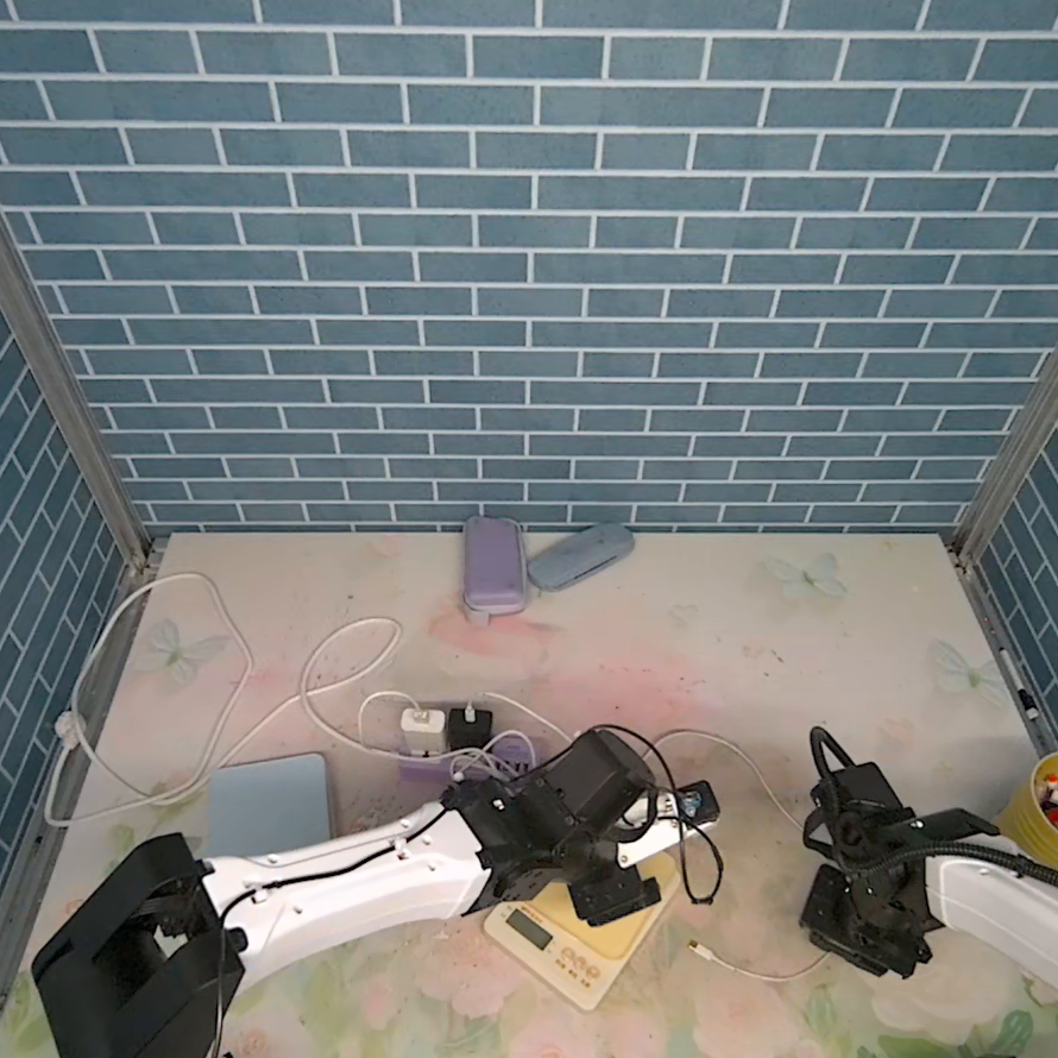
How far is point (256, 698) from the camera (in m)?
1.063
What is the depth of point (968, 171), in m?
0.883
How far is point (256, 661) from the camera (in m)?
1.100
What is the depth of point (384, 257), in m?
0.950
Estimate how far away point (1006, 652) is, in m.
1.178
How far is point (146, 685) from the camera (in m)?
1.087
